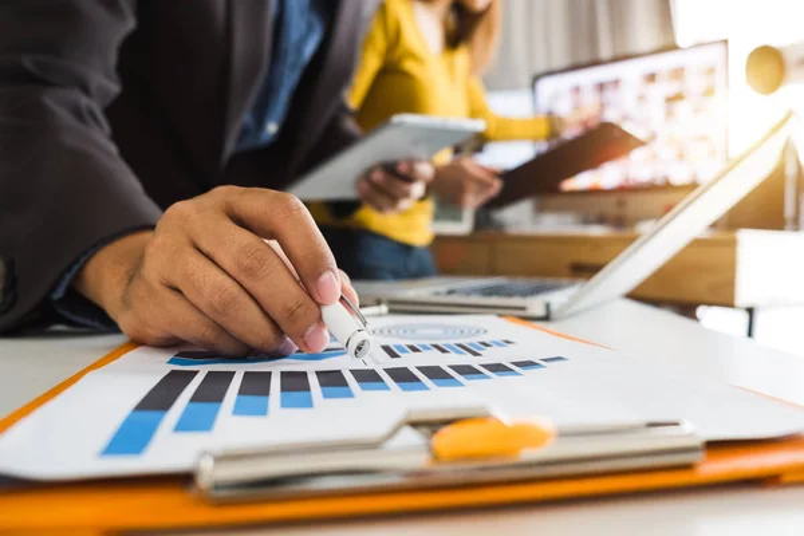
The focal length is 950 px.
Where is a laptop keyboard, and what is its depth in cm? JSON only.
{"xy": [507, 288], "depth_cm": 75.7}
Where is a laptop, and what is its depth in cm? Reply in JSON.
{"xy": [610, 275], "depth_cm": 63.8}
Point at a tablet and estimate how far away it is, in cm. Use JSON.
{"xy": [382, 152], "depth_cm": 82.4}
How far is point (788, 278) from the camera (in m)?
1.106
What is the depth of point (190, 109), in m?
0.825
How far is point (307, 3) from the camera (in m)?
0.908
